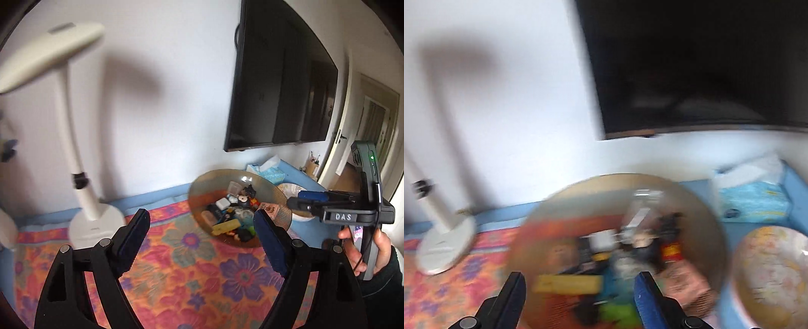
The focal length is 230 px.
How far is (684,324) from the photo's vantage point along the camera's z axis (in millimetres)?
69

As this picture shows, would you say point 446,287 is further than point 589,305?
Yes

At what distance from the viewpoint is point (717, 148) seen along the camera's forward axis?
1.355ft

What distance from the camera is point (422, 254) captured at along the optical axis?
0.349 m

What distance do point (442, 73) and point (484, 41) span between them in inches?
3.88

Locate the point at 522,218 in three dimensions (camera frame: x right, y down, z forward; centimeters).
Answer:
(-15.8, 9.9, 41.2)

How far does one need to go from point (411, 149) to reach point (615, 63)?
45.8 cm

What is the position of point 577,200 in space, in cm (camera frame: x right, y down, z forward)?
(-4.4, 5.5, 35.8)

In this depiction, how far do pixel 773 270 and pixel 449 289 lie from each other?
52.2 cm

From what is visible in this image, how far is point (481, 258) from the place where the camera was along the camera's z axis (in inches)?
13.48

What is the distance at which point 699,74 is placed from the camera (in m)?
0.254

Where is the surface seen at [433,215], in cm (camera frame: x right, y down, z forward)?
(-34.6, 8.7, 36.7)

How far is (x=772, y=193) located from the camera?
320 millimetres

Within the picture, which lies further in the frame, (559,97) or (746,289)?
(559,97)

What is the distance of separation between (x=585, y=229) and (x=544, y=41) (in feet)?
1.003

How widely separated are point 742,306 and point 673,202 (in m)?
0.170

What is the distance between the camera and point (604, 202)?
36.4cm

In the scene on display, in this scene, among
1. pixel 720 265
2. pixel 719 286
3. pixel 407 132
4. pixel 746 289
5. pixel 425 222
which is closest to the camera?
pixel 719 286

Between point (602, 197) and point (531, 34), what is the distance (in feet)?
0.932

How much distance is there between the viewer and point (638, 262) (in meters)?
0.286

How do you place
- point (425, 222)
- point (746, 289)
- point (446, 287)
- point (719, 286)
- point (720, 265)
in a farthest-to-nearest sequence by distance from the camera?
point (425, 222) → point (446, 287) → point (746, 289) → point (720, 265) → point (719, 286)

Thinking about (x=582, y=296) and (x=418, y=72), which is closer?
(x=582, y=296)

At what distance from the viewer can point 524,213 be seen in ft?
1.437
